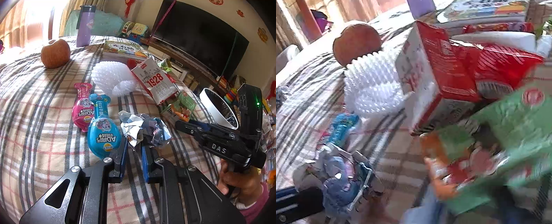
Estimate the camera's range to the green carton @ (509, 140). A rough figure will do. 102 mm.
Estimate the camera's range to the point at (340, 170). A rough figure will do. 130 mm.
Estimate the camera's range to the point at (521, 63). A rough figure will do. 147 mm.
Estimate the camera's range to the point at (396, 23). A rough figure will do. 510 mm.
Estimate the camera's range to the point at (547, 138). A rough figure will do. 91 mm.
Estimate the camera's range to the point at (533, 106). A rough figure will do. 108 mm.
